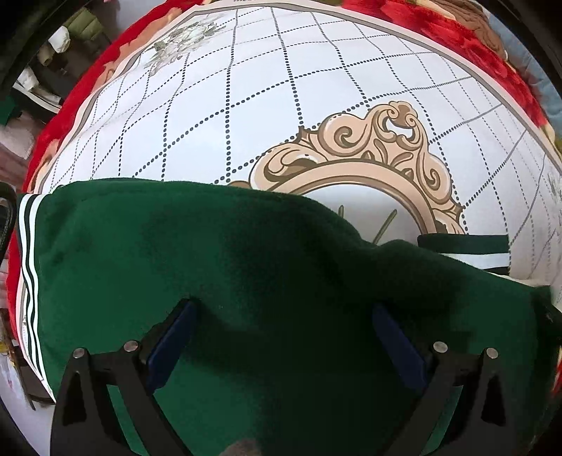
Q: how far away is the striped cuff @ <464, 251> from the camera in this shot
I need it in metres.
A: The camera sees the striped cuff @ <464, 251> at a depth of 0.111 metres.
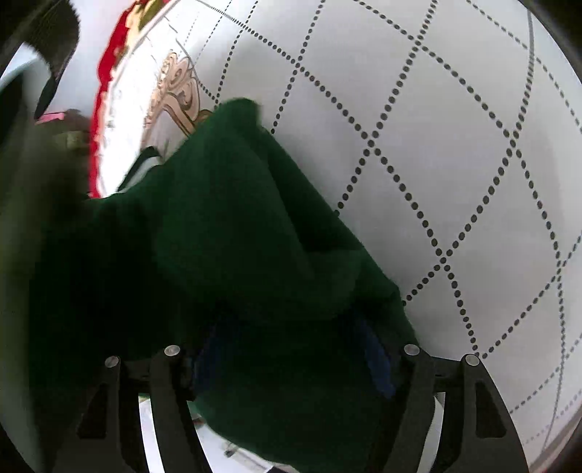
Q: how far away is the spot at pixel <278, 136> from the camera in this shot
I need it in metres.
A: The camera sees the spot at pixel <278, 136> at a depth of 0.129 metres.
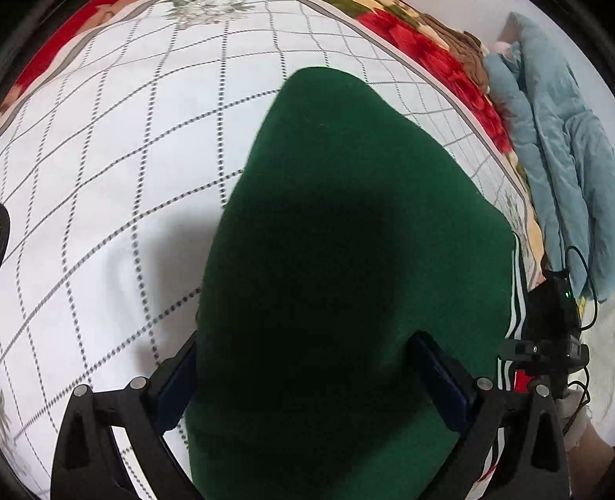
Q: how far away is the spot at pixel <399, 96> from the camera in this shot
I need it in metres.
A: The camera sees the spot at pixel <399, 96> at a depth of 0.239 metres.
